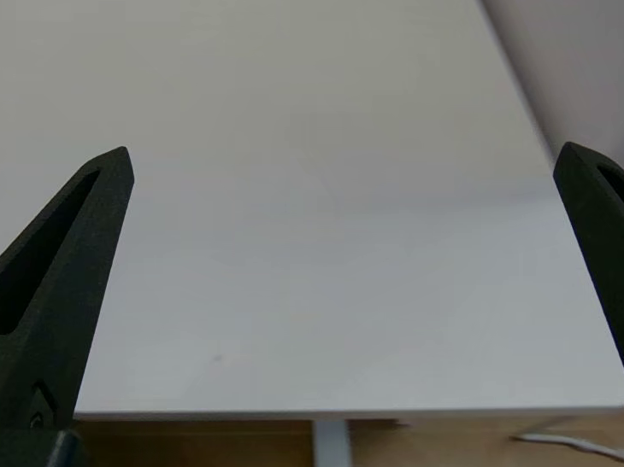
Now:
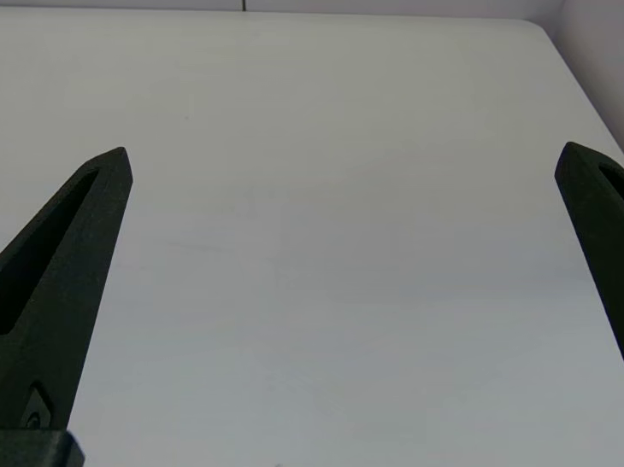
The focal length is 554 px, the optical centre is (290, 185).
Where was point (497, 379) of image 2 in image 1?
[392, 285]
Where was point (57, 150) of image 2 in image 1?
[2, 85]
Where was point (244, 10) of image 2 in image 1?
out of view
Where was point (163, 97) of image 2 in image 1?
[104, 32]
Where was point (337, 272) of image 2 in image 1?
[265, 199]
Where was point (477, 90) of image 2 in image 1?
[399, 31]
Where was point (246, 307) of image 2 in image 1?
[186, 230]
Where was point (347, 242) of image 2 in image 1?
[275, 172]
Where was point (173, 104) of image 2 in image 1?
[113, 39]
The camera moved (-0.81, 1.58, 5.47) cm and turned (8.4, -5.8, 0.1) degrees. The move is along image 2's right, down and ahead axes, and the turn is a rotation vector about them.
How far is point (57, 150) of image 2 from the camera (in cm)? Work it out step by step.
Match in image 1: (2, 85)
Lens distortion: small
Without the rotation = (2, 85) rotated by (-8.4, 5.8, -0.1) degrees = (73, 170)
Parallax in y = 170 - 150 = 20 px
Pixels from centre = 170 - 185 = -15 px
Depth = (focal length * move down - pixels from centre * move ahead) / parallax = (554 * 1.58 - (-15) * 5.47) / 20 = (875.32 - (-82.05)) / 20 = 957.37 / 20 = 47.9 cm
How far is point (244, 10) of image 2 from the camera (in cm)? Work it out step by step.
Match in image 1: out of view, so can't triangulate
Depth by eye: about 68.0 cm
